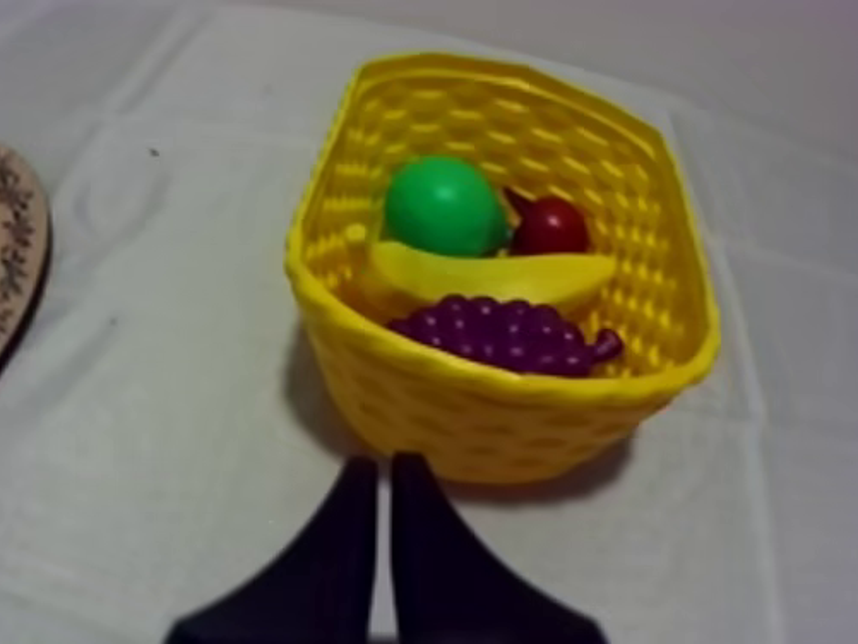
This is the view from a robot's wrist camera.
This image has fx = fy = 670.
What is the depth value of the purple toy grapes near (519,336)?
30.8 centimetres.
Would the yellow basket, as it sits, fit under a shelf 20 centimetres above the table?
Yep.
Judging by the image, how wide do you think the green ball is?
6.6 centimetres.
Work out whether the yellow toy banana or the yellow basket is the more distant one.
The yellow basket.
